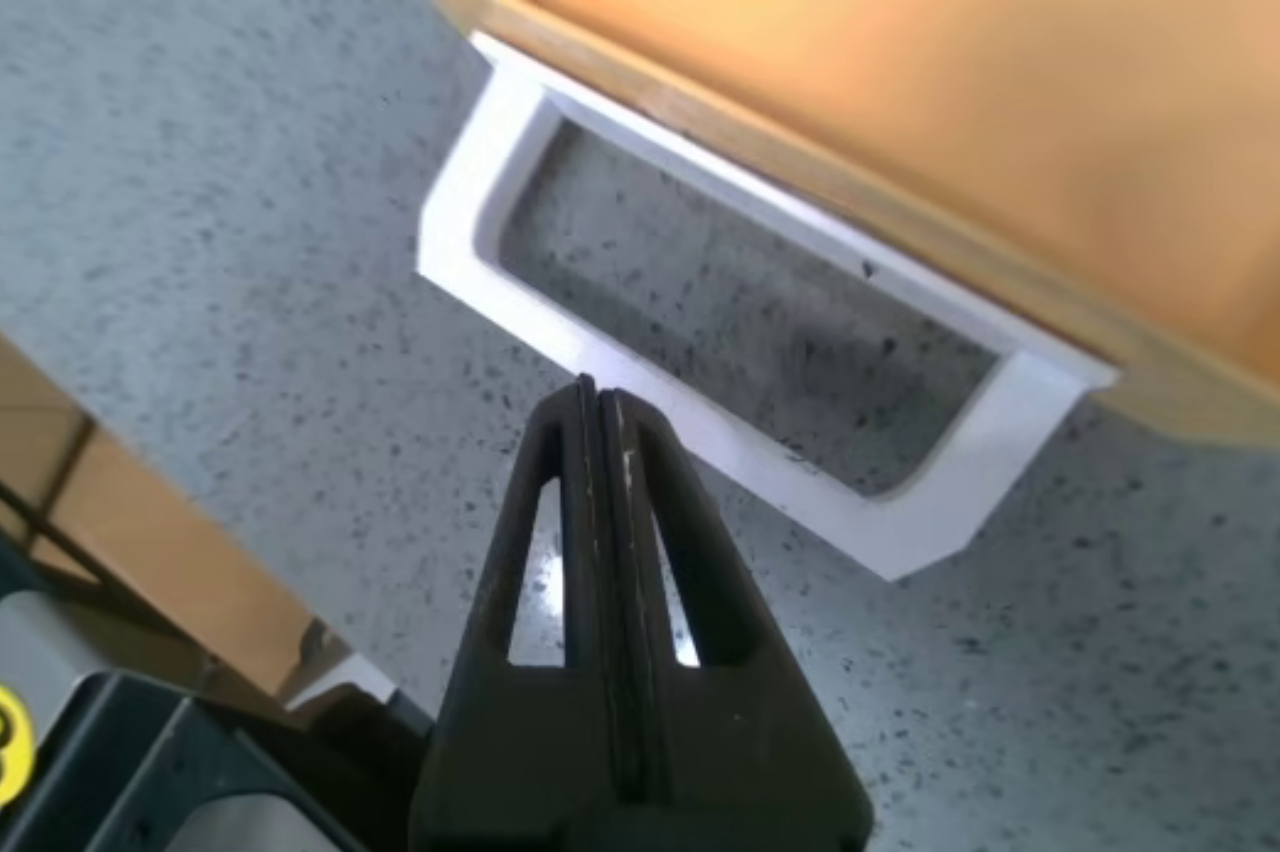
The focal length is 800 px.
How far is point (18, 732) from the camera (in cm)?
31.1
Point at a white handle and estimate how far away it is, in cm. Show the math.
Position in the image: (907, 526)
Endpoints: (443, 171), (1013, 480)
Size in pixels = √((1013 − 443)² + (480 − 171)²) = 648 px
True size ≈ 14.6 cm
Depth = focal length × true size ÷ size in pixels = 800 × 14.6 ÷ 648 = 18.0 cm
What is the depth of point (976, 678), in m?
0.190
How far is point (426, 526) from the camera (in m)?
0.237
